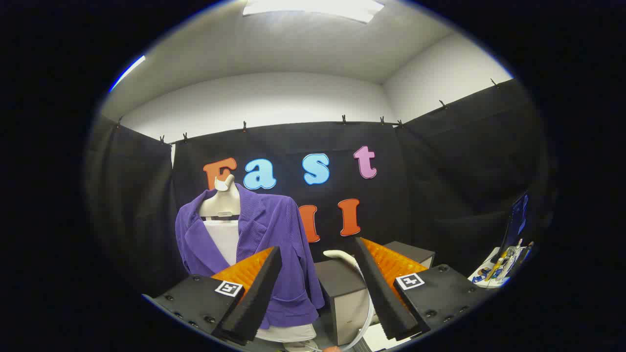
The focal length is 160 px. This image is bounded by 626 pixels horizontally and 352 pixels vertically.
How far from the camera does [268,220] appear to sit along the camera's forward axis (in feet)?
1.60

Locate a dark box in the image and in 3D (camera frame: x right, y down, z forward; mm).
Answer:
(342, 298), at (97, 515, 452)

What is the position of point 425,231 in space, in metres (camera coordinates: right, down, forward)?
(1.092, 0.576, 1.283)

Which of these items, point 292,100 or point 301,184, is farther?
point 292,100

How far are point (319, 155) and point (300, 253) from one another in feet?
3.52

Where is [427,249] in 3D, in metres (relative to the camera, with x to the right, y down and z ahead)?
(1.120, 0.780, 1.213)

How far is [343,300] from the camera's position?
45.2 cm

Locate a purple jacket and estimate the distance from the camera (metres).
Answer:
(274,230), 0.481 metres

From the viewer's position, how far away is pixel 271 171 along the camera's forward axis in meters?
1.30

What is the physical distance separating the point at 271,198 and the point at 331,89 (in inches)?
103.11

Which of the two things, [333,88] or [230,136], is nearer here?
[230,136]

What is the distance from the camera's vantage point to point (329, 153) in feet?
4.70

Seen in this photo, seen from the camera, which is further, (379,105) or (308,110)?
(379,105)

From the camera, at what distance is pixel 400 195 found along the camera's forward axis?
4.859 feet

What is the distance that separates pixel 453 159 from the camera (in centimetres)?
103.1

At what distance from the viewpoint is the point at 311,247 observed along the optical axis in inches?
49.29

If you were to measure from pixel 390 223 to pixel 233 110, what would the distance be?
256.7 centimetres

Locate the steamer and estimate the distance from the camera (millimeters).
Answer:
(342, 256), 827 millimeters

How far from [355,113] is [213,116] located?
7.069ft

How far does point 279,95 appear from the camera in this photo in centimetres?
206.3

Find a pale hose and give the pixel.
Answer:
(368, 321)

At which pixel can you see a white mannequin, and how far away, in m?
(222,200), 0.487 m

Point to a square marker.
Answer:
[229, 288]
